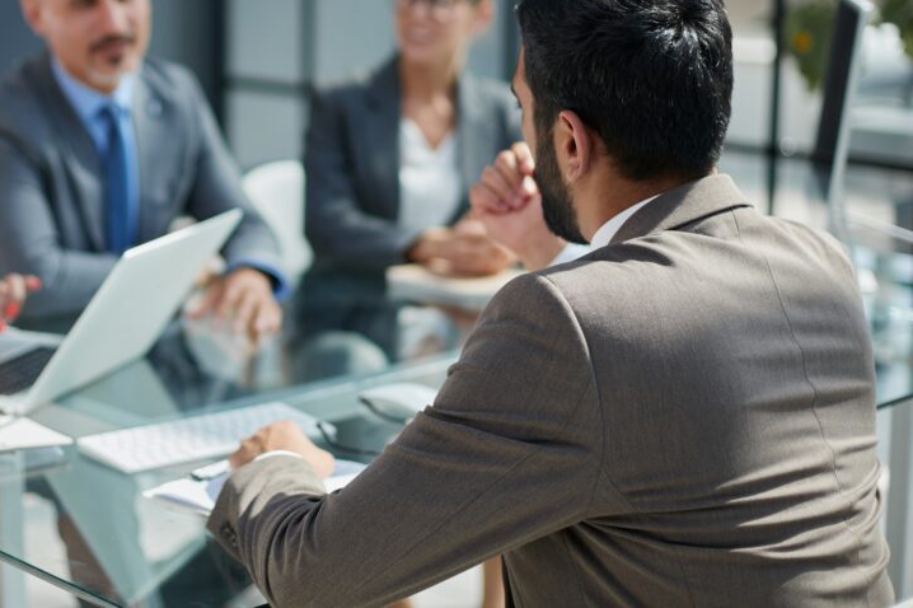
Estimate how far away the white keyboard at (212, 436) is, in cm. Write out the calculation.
Edges: (92, 459), (314, 417)
True span ≈ 29.8 cm
Apparent span = √((314 - 92)² + (459 - 417)²) = 226 px
Focal length ≈ 1570 px
Depth = focal length × true span / apparent span = 1570 × 29.8 / 226 = 207.0 cm
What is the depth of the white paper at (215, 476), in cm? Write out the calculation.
Edges: (155, 500), (354, 462)
True span ≈ 23.9 cm
Apparent span = √((354 - 155)² + (500 - 462)²) = 203 px
Depth = focal length × true span / apparent span = 1570 × 23.9 / 203 = 184.8 cm
